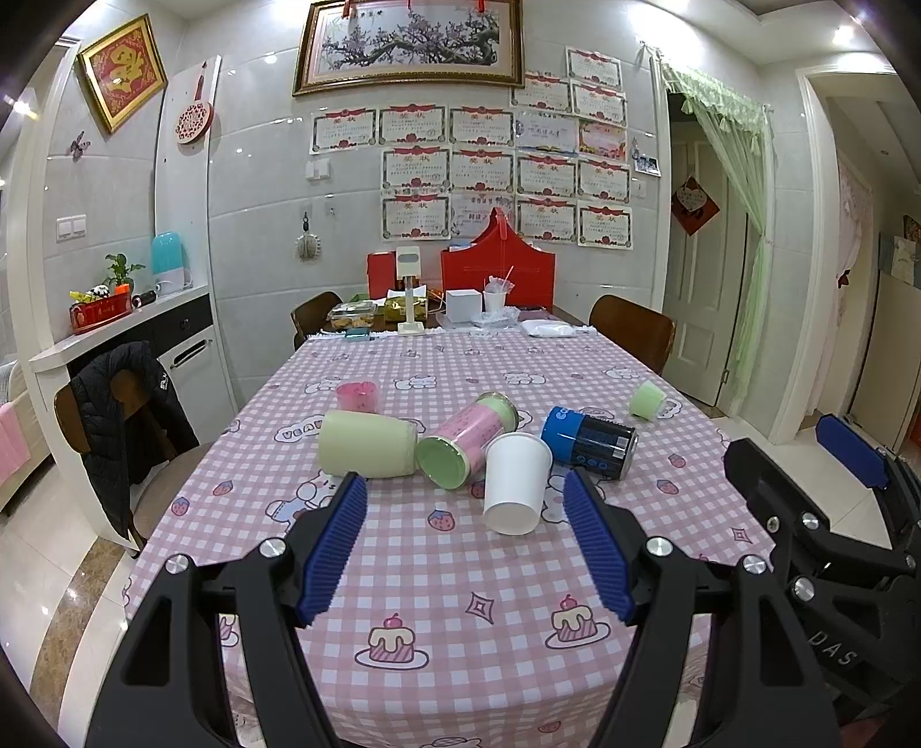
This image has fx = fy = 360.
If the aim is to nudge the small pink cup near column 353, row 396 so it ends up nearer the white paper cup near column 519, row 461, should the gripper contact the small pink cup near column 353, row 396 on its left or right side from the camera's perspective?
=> Left.
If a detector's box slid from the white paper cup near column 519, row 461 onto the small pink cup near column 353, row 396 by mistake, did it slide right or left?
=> Left.
